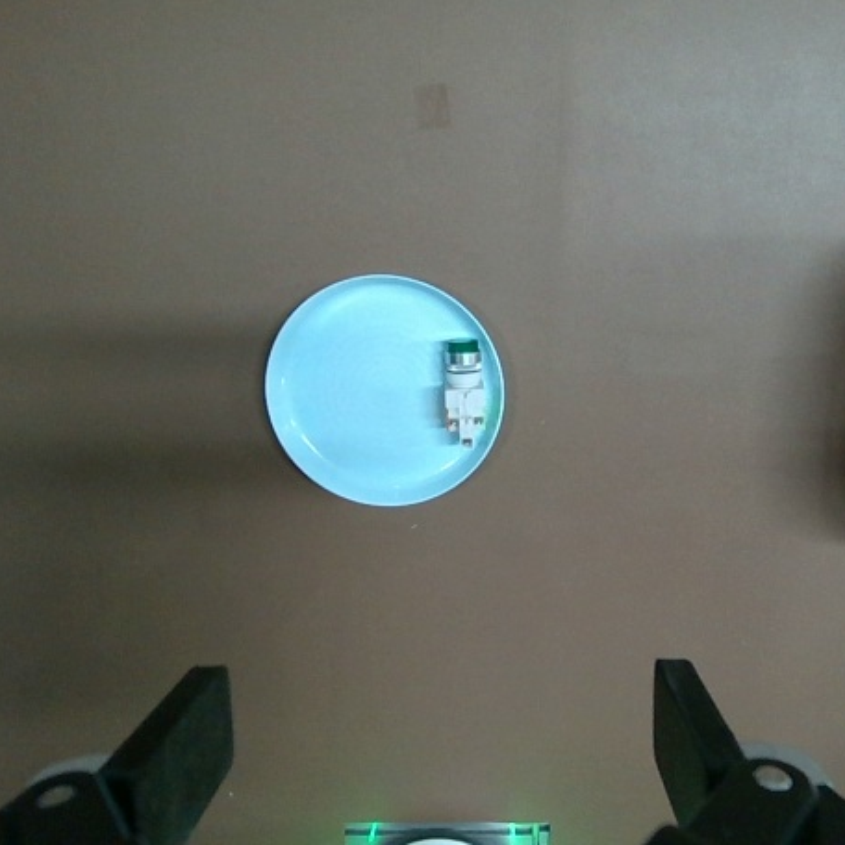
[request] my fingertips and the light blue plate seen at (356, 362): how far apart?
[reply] From the end effector fingertips to the light blue plate it is 42.4 cm.
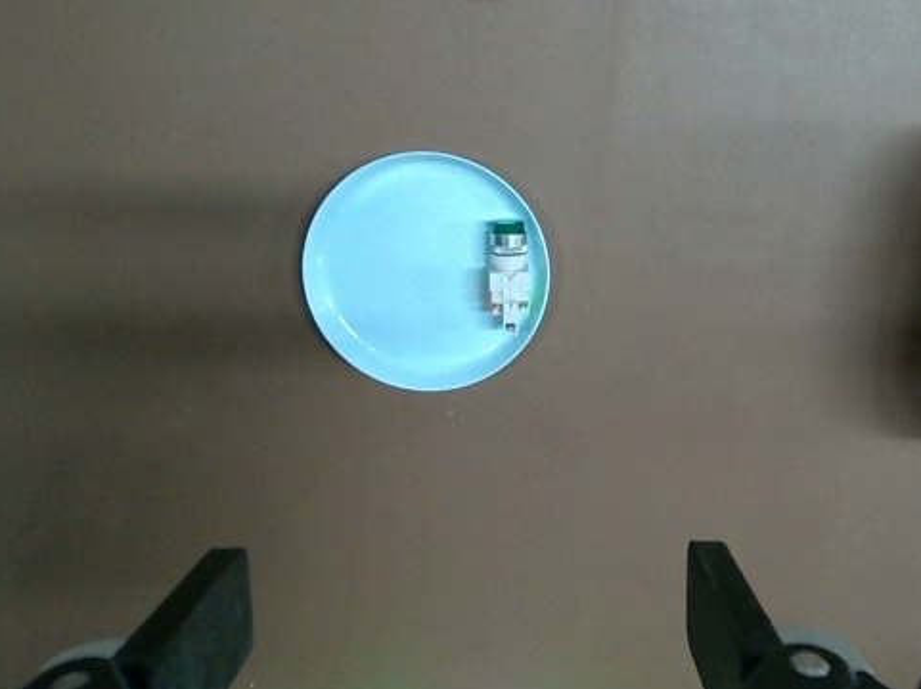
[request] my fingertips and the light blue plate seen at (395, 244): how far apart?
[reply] From the end effector fingertips to the light blue plate it is 41.9 cm.
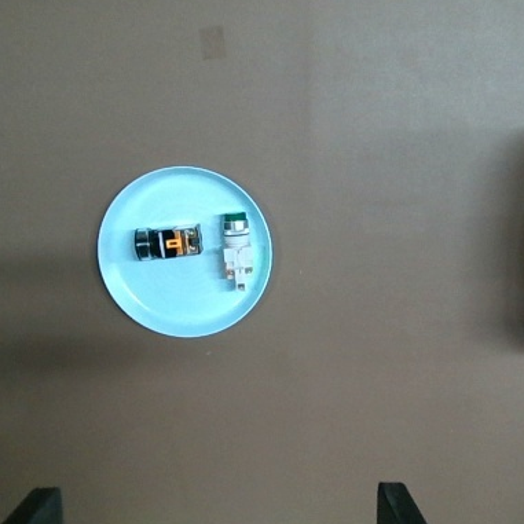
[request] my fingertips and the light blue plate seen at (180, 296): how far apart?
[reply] From the end effector fingertips to the light blue plate it is 44.2 cm.
